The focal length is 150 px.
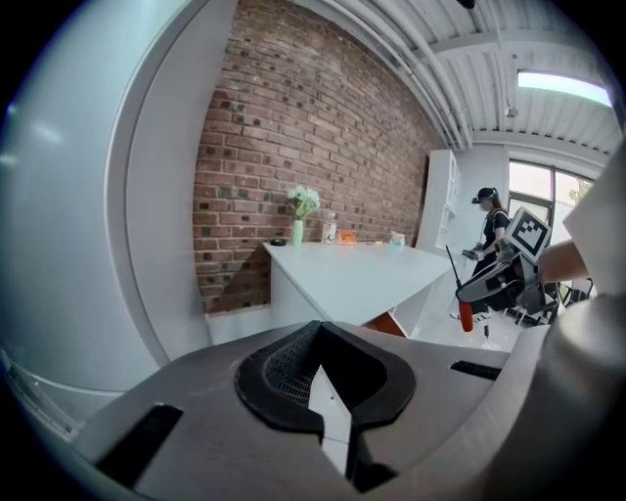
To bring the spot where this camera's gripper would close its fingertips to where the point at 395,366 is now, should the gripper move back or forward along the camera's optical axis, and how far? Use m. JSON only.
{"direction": "back", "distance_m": 0.065}

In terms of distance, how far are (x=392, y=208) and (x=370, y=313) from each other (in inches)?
49.61

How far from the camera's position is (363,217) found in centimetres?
108.4

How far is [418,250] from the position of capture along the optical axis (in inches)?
43.33

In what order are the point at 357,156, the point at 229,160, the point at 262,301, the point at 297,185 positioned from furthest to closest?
the point at 357,156
the point at 262,301
the point at 297,185
the point at 229,160

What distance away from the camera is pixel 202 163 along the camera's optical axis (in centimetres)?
48.5

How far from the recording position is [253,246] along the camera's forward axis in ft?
2.338

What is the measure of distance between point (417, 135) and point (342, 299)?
78.01 inches

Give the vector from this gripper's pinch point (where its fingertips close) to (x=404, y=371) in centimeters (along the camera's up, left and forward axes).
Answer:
(0.8, -2.5, -6.9)

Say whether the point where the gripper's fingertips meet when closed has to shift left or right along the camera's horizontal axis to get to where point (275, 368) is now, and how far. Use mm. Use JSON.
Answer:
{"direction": "left", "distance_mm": 28}

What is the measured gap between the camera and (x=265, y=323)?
0.833 m

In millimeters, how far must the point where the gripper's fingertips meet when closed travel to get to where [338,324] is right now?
13

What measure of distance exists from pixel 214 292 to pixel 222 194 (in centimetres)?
48.3

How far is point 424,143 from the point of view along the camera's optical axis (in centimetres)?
134.7

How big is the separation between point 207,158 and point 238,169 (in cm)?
14.3

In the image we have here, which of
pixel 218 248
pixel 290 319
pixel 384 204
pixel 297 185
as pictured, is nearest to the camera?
pixel 290 319

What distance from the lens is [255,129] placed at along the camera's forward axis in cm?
54.9

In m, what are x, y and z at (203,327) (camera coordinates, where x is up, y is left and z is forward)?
(-0.349, 0.502, 0.521)

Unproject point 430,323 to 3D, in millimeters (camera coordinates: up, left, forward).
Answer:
(-810, -1241, 1279)

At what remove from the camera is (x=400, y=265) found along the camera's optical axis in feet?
2.114

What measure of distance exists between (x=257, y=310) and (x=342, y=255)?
0.578 m

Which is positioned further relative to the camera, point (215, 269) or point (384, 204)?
point (384, 204)

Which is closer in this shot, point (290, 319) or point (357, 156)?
point (290, 319)

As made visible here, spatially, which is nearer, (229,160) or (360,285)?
(360,285)

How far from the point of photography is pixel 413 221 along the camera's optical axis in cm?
157.7

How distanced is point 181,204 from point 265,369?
1.574ft

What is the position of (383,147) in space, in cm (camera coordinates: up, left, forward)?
(82.9, -54.5, 100.5)
